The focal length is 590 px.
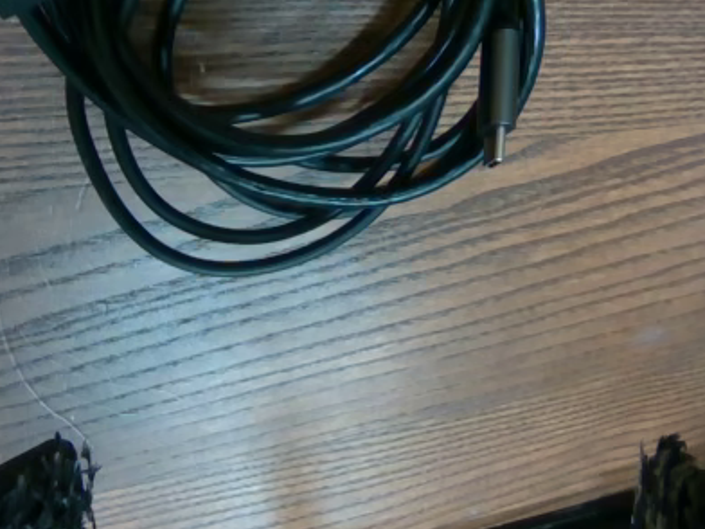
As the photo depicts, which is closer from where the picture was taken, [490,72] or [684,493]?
[684,493]

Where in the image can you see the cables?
[315, 141]

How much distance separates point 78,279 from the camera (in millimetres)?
178

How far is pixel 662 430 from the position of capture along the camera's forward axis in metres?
0.290

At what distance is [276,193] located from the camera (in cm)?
13.5

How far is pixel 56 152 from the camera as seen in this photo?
0.521 ft

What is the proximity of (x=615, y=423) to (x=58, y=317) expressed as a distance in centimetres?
24.6

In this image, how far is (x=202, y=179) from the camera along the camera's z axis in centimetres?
17.1

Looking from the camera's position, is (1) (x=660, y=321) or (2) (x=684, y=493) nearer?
(2) (x=684, y=493)

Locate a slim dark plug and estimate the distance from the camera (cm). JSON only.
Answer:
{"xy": [500, 103], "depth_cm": 12.2}

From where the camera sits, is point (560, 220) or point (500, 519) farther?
point (500, 519)

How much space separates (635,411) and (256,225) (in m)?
0.208

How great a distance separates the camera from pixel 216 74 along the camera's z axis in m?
0.158

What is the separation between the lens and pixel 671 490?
0.090m

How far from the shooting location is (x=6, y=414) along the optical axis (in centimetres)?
19.5

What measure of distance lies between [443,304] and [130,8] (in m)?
0.138

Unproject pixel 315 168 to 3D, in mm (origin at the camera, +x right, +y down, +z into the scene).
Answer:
(-10, -27, 167)

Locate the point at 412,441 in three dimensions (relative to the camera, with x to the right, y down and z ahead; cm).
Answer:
(2.6, 7.6, 24.9)

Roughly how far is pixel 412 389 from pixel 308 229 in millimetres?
90
